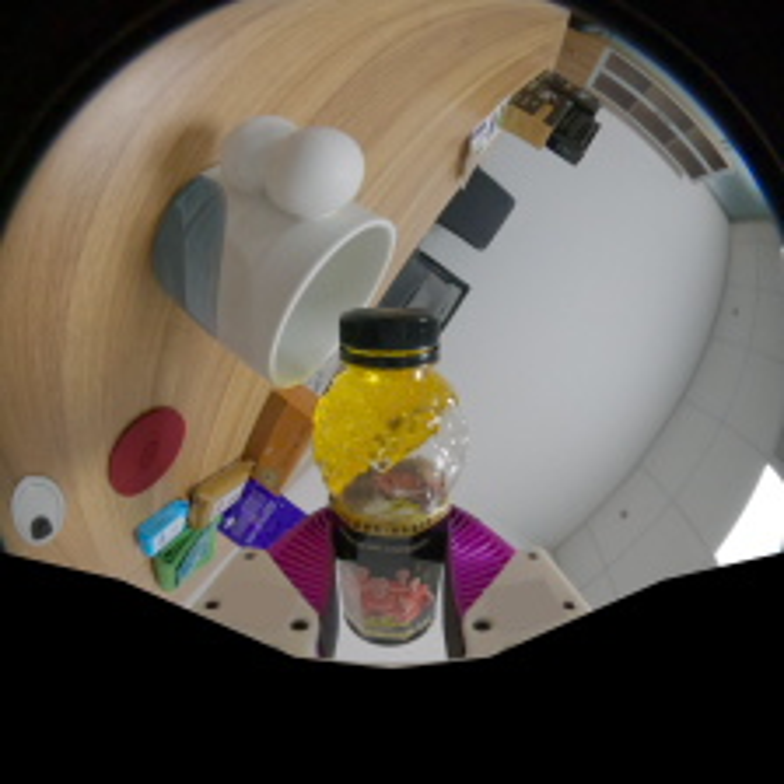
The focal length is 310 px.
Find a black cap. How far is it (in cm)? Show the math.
Location: (386, 341)
Edges: (341, 337), (439, 337)
Size in the image = 439 - 341 = 98 px
True size ≈ 3.2 cm
Depth = focal length × true size / size in the image = 310 × 3.2 / 98 = 10.1 cm
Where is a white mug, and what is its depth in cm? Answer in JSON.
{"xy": [327, 278], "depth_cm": 16.4}
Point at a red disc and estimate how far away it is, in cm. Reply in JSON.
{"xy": [145, 449], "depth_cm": 17.0}
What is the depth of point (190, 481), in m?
0.281
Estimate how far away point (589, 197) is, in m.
1.247
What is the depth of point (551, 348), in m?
1.550
